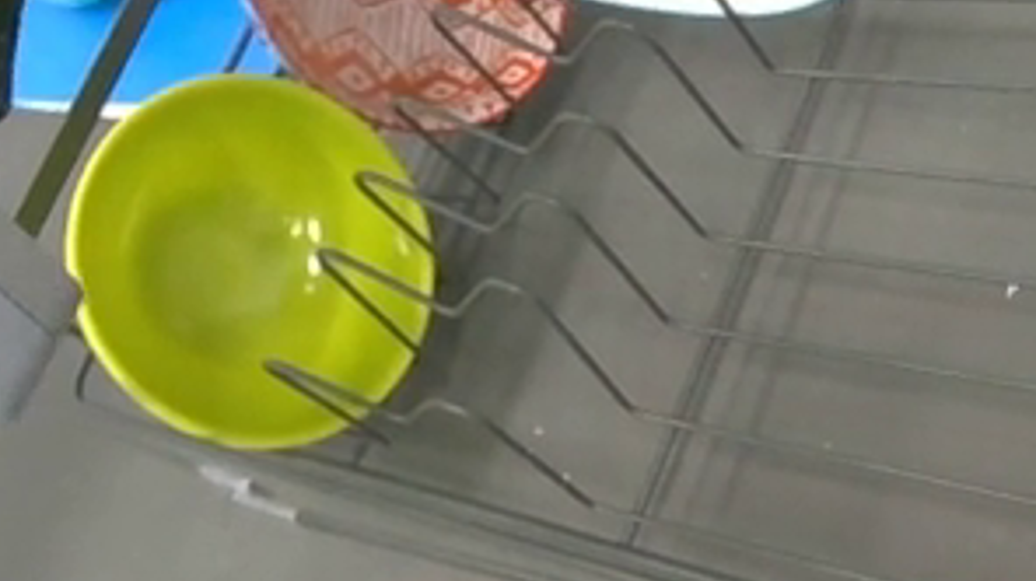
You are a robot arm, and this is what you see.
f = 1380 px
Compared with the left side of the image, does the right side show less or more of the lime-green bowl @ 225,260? less
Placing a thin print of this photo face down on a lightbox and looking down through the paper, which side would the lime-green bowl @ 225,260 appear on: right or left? right
